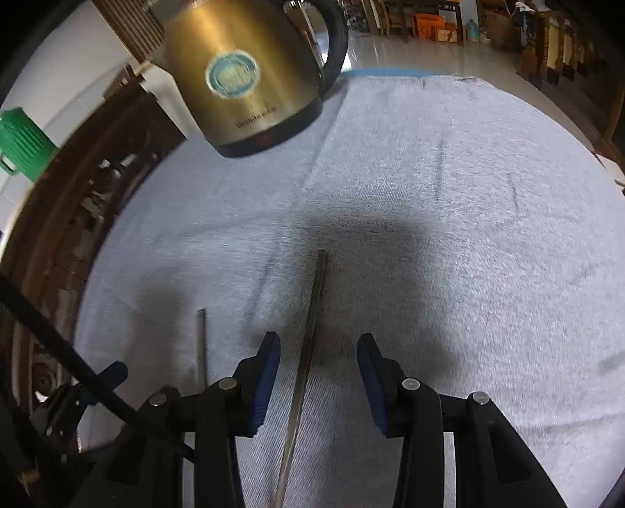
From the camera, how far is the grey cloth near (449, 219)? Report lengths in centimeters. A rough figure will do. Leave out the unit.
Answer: 14
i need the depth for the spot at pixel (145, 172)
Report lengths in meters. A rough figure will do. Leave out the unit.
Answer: 0.44
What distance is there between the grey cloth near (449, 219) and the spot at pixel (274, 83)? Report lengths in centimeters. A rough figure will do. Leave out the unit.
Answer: 19
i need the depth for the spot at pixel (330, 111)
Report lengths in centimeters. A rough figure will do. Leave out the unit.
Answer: 23
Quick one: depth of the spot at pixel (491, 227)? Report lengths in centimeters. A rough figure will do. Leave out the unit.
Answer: 13
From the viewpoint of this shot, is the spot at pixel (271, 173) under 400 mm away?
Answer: Yes
